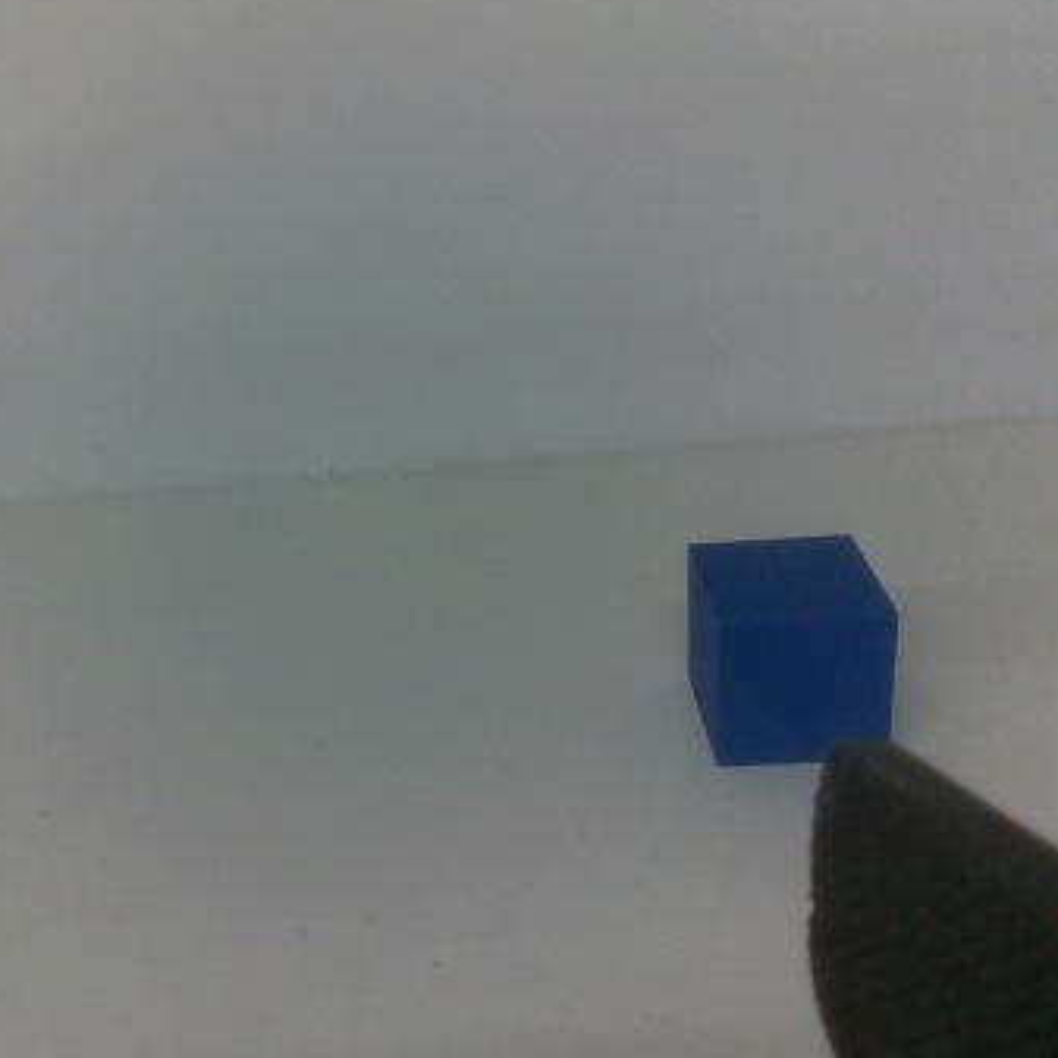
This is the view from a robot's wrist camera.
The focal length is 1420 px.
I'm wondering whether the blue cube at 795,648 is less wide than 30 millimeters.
No

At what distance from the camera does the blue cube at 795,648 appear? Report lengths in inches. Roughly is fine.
16 inches

